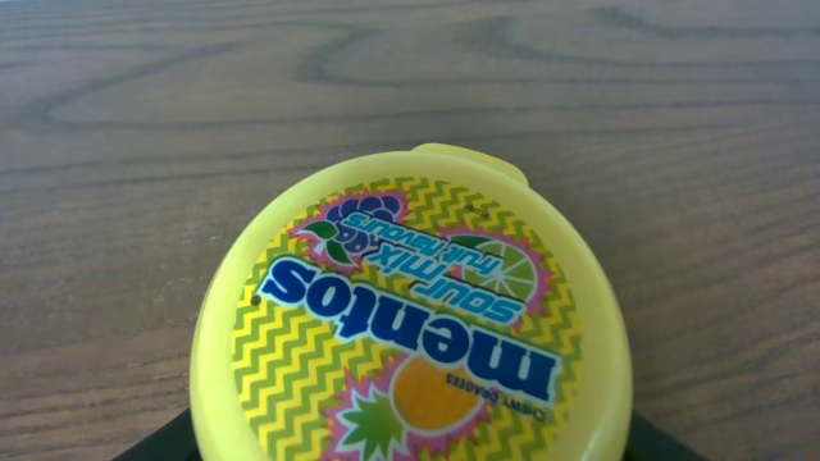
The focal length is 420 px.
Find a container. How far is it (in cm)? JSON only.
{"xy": [411, 337], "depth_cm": 6.2}
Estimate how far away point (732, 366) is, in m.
0.134
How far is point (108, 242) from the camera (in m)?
0.162
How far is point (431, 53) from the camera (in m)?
0.220
